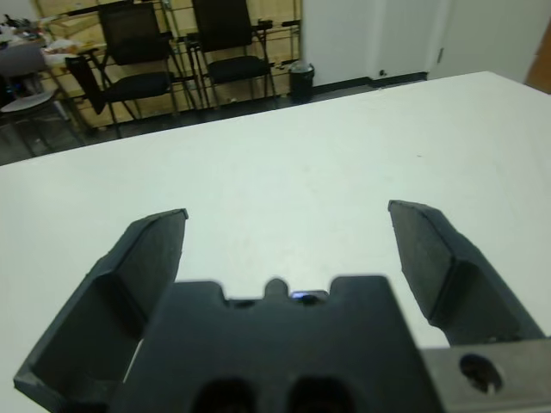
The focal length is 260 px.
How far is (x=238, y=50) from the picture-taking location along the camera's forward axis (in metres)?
2.13

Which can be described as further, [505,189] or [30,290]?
[505,189]

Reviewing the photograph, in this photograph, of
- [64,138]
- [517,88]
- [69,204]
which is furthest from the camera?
[64,138]

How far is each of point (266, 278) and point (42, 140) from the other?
9.392ft

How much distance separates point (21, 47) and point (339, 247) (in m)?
2.78

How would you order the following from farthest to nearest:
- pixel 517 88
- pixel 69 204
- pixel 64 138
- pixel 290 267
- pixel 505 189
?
1. pixel 64 138
2. pixel 517 88
3. pixel 69 204
4. pixel 505 189
5. pixel 290 267

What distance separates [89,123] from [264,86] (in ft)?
5.01

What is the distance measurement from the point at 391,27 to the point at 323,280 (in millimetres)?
2705

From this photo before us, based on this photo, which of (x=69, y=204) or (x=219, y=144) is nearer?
(x=69, y=204)

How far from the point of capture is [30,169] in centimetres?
38.5

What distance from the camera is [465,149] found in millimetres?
334

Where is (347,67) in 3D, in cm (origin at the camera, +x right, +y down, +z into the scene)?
(57.3, -139.3, 231.7)

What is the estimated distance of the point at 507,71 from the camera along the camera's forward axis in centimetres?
169.5

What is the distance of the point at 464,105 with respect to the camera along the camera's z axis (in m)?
0.43

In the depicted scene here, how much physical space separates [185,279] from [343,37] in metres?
2.59

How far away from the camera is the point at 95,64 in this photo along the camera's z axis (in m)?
1.79

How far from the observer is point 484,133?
0.36 metres

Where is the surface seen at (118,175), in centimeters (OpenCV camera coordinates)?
(-22.9, -6.3, 35.2)

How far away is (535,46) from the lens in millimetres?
1478

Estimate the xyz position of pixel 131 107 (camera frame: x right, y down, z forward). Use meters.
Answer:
(-1.301, -0.960, 2.164)

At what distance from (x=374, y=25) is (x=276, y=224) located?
2593 millimetres

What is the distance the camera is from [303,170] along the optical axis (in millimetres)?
326

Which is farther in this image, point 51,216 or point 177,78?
point 177,78
